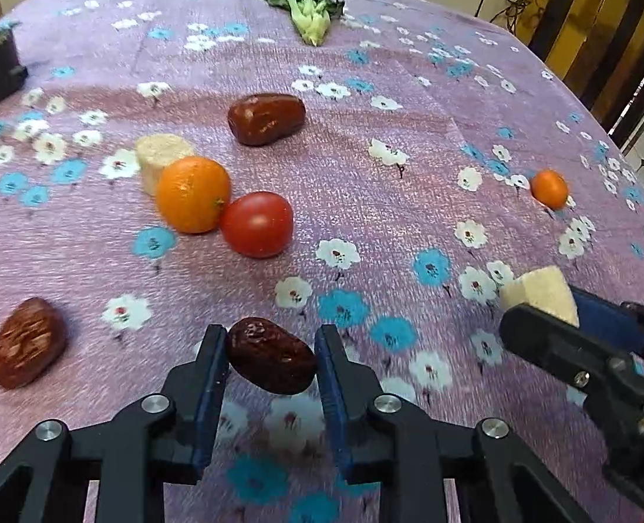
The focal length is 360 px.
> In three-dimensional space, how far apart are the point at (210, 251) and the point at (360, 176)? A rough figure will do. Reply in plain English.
10 centimetres or so.
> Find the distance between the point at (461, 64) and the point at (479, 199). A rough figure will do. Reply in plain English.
I'd say 24 centimetres.
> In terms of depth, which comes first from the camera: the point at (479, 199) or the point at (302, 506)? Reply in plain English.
Closer: the point at (302, 506)
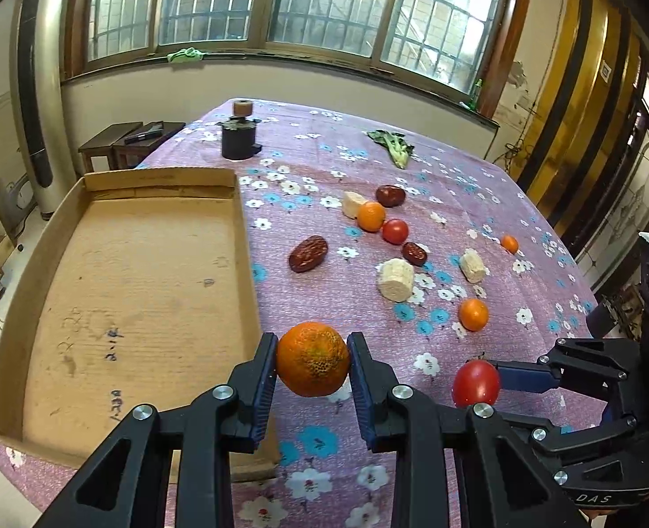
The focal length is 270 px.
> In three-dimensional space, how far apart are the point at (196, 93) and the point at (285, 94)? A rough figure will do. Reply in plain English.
49 centimetres or so.
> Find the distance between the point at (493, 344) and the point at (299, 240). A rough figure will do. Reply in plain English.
I'd say 24 centimetres.
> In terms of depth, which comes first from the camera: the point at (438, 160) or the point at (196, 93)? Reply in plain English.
Closer: the point at (438, 160)
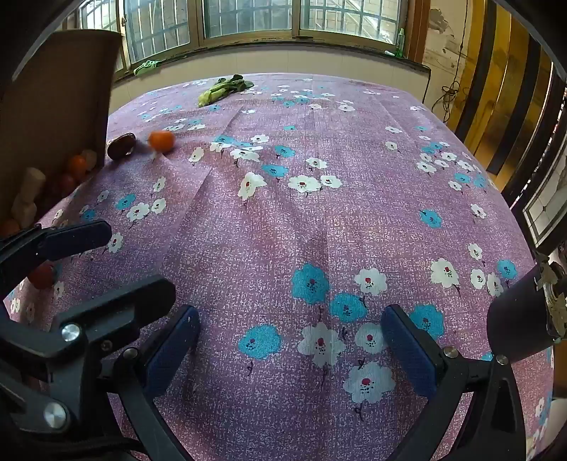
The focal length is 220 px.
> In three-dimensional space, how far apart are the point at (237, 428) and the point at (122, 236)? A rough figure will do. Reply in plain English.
16 centimetres or so.
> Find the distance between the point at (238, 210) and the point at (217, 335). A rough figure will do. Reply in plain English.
I'd say 9 centimetres.
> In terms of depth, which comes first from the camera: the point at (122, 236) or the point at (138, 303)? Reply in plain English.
Closer: the point at (138, 303)
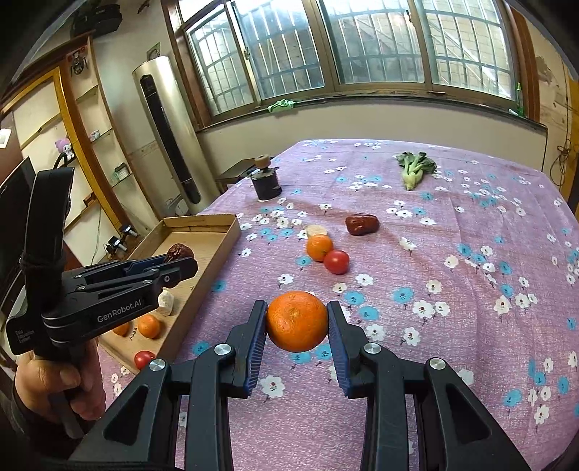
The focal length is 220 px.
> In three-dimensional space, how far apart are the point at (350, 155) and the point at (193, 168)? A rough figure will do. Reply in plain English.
168 centimetres or so.
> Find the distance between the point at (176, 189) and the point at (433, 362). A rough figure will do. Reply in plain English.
I'd say 245 centimetres.
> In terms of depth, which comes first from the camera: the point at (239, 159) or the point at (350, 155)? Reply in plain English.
Closer: the point at (350, 155)
